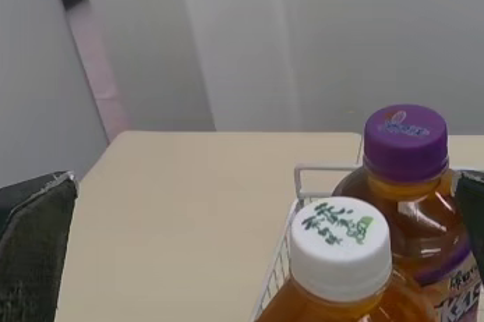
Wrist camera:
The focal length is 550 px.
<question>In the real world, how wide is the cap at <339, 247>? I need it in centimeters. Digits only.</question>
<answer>2.9</answer>
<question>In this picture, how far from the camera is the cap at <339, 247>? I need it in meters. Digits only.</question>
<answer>0.161</answer>
